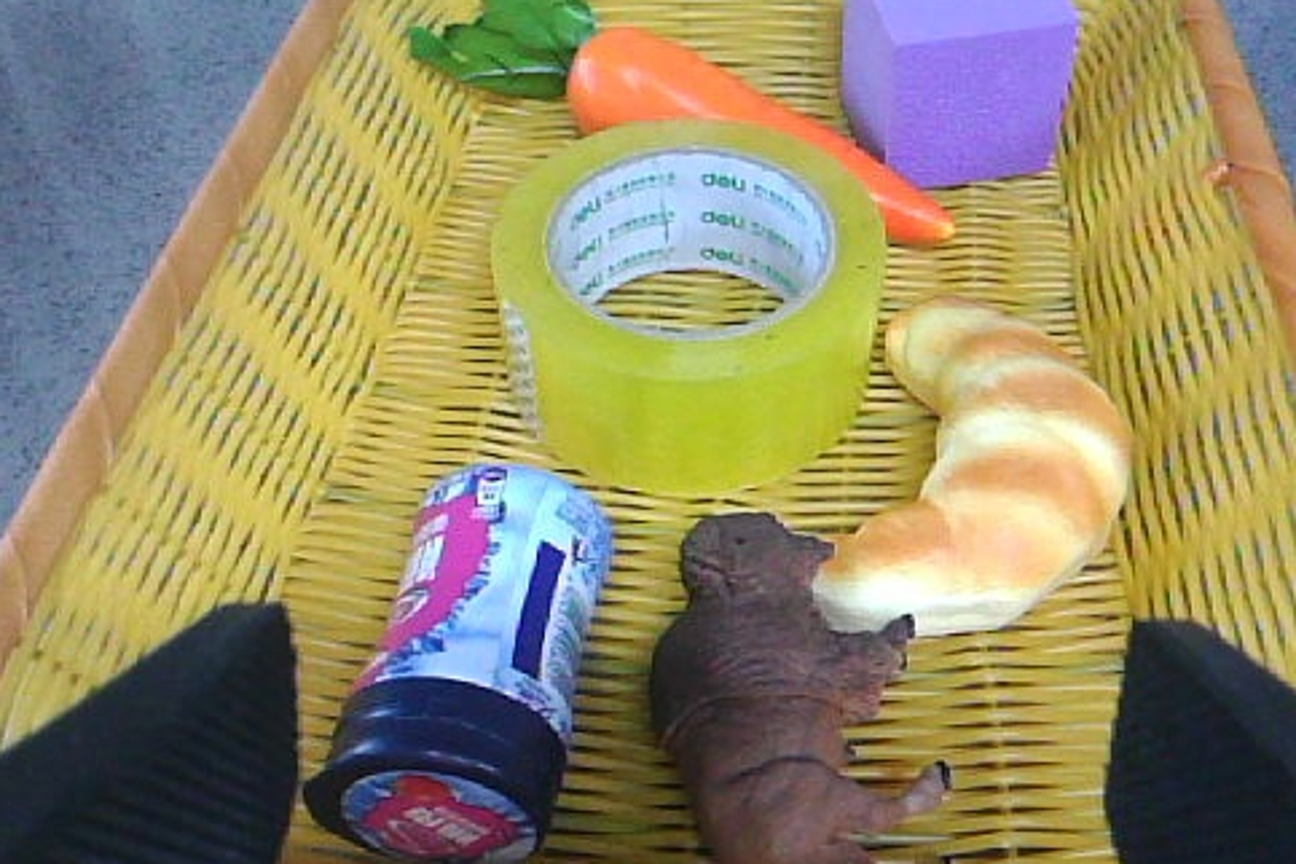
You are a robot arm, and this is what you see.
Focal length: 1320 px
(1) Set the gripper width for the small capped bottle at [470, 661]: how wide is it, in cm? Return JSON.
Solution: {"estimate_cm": 4.2}
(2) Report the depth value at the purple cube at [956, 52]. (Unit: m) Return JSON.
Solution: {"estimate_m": 0.413}
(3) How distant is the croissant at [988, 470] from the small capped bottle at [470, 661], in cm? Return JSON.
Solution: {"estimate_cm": 13.2}
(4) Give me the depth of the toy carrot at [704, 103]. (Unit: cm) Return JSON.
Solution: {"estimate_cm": 43.5}
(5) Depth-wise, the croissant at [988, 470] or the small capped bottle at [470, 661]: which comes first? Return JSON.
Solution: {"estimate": "small capped bottle"}
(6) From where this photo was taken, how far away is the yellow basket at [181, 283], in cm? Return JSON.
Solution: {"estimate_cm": 32.3}
